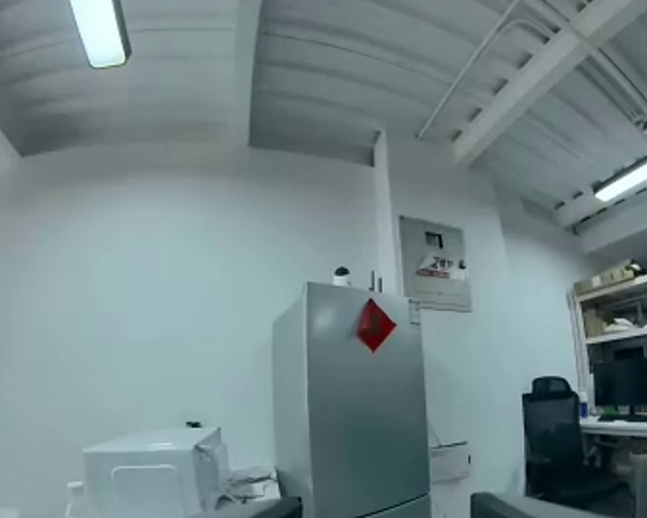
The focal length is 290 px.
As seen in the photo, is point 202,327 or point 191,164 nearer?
point 202,327

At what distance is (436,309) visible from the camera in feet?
4.93

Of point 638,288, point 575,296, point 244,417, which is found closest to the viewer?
point 244,417

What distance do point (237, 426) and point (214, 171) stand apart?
1.46m

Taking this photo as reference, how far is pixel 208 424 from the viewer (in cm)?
122.0

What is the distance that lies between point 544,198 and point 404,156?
65.02 inches

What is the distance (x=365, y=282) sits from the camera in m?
1.70

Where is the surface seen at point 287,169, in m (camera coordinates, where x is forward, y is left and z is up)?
(1.935, 0.236, 0.571)

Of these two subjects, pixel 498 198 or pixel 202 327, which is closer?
pixel 202 327

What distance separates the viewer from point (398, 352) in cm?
101.1

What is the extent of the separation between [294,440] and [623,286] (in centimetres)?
262.6

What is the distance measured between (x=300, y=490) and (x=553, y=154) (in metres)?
2.81

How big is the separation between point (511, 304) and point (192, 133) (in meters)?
2.37

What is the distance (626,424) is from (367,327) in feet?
6.27

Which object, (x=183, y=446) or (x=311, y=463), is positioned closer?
(x=183, y=446)

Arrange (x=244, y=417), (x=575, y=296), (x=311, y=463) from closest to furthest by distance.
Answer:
(x=311, y=463)
(x=244, y=417)
(x=575, y=296)

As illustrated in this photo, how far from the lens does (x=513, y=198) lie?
2.41 meters

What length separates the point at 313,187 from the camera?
1.92m

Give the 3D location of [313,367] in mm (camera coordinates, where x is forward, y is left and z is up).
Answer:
(879, 38, -339)

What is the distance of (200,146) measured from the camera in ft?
6.22

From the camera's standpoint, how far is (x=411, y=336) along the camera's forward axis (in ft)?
3.49

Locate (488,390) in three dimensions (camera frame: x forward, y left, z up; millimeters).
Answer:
(1369, -956, -728)

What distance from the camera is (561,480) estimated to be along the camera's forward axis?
0.97 metres
